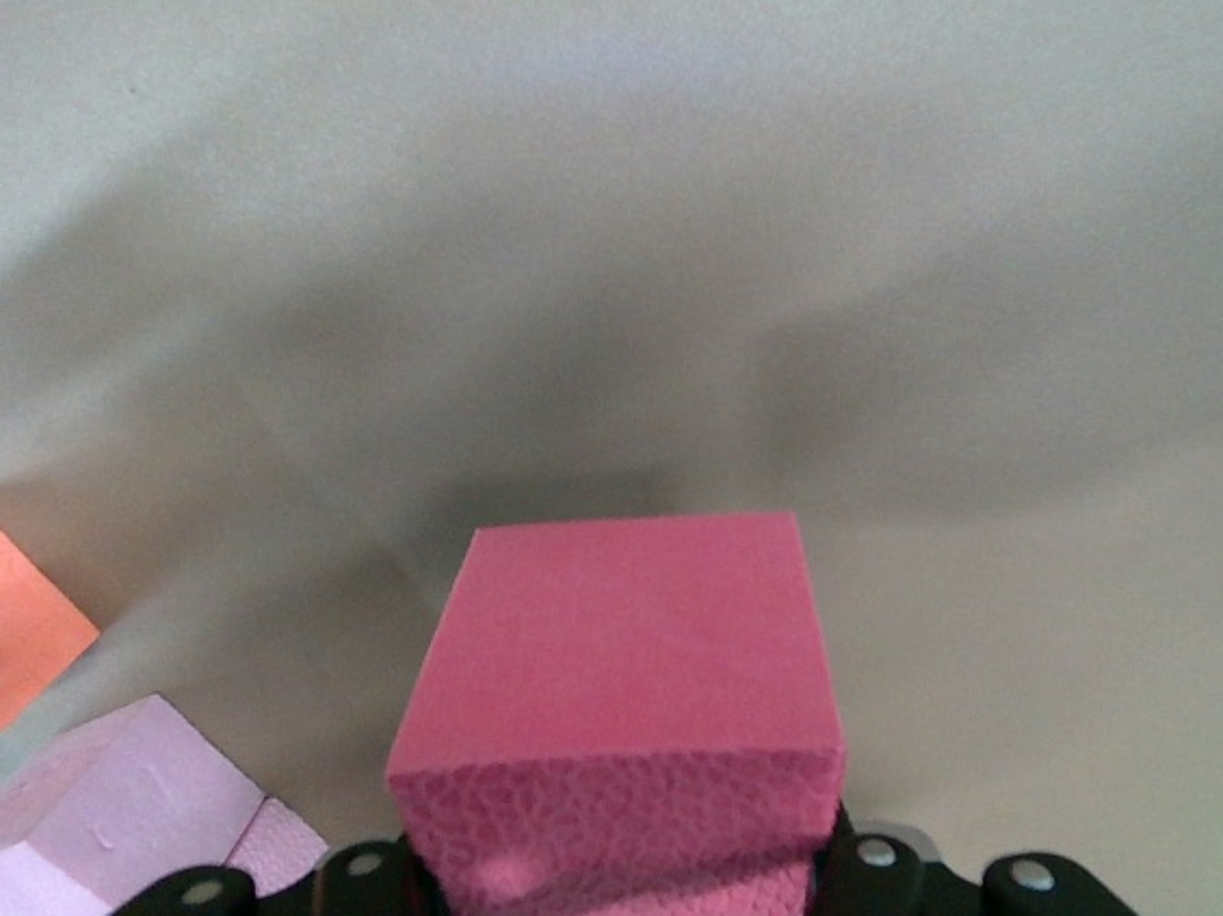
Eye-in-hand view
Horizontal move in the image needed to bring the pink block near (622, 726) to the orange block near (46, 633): left.
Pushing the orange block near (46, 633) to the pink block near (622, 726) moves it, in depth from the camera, closer
